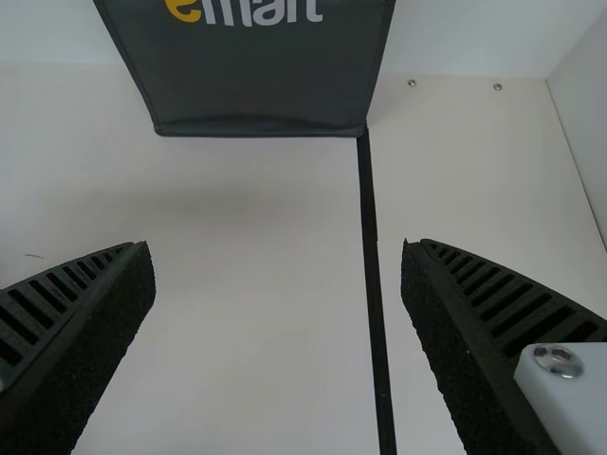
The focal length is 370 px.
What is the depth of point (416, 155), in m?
0.528
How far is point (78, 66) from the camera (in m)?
0.570
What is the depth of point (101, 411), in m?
0.375
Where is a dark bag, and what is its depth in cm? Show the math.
Location: (245, 68)
Opposite edges: (128, 68), (378, 68)
Apparent size = 378 - 128 = 250 px
Real size ≈ 28.8 cm
Depth = focal length × real size / apparent size = 370 × 28.8 / 250 = 42.6 cm
